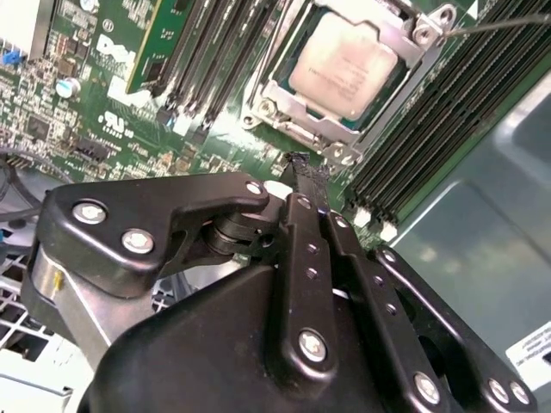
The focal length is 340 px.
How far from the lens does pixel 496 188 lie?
171mm

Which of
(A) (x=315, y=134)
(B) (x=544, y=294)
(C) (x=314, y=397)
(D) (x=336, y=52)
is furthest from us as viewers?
(A) (x=315, y=134)

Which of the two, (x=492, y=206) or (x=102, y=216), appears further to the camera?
(x=492, y=206)

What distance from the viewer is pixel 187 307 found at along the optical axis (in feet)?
0.218

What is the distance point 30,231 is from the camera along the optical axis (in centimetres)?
24.6

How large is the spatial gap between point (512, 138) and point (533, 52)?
4.2 cm

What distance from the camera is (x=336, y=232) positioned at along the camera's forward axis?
12.0 centimetres

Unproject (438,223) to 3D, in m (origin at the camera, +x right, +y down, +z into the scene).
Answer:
(0.095, 0.011, 0.197)

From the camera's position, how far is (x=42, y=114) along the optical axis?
7.50 inches

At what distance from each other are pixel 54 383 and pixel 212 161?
0.506 feet

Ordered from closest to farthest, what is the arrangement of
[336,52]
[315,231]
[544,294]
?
1. [315,231]
2. [544,294]
3. [336,52]

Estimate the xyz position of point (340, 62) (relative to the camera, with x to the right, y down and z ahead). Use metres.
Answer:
(0.032, -0.069, 0.165)

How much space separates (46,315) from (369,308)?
0.077m

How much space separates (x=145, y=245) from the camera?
7.0cm

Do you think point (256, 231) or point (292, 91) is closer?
point (256, 231)

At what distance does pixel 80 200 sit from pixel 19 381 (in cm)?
18.3

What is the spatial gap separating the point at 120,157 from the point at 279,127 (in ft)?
0.318

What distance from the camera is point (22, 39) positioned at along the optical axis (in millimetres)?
164

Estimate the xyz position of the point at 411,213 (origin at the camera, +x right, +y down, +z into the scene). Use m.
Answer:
(0.088, 0.006, 0.217)

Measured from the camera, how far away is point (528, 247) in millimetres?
142

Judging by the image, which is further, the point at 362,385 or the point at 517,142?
the point at 517,142

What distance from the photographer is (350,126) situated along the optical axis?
184mm
